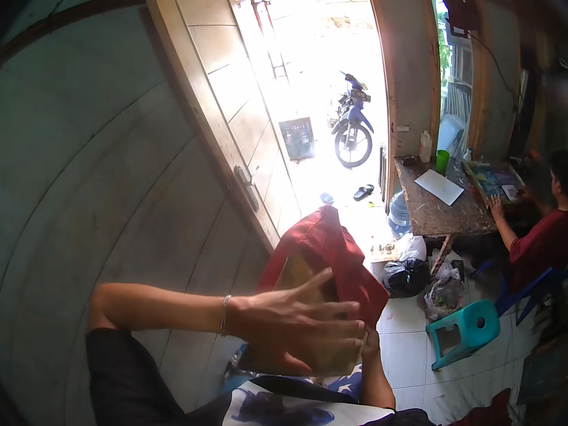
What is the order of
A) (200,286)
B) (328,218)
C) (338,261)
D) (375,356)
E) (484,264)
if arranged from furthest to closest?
(484,264) > (200,286) > (375,356) > (328,218) > (338,261)

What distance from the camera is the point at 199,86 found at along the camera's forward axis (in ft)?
1.955

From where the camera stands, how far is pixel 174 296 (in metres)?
0.241

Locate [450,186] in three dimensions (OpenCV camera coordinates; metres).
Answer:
(1.103, -0.175, 1.123)

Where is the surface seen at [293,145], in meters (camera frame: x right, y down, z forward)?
(0.141, -1.053, 3.290)

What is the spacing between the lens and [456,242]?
4.521 ft

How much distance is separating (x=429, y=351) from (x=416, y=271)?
0.613 meters

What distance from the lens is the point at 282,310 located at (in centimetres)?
25.0

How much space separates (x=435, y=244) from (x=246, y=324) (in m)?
1.897

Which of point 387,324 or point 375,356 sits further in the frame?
point 387,324

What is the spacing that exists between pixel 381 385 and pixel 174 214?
2.908ft

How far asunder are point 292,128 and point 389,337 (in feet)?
9.436

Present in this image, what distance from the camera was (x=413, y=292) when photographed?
1.280m

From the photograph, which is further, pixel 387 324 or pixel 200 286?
pixel 387 324

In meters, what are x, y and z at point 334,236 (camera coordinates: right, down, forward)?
(0.074, 0.035, 0.316)

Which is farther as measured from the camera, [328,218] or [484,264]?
[484,264]

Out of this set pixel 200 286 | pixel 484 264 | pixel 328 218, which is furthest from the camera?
pixel 484 264

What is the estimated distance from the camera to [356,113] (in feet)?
8.478

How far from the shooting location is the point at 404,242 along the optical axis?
1.593 m

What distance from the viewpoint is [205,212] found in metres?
0.921

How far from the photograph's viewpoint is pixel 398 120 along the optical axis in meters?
1.277

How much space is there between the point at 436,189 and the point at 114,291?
154.4cm

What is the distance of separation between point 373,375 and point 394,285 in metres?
1.039
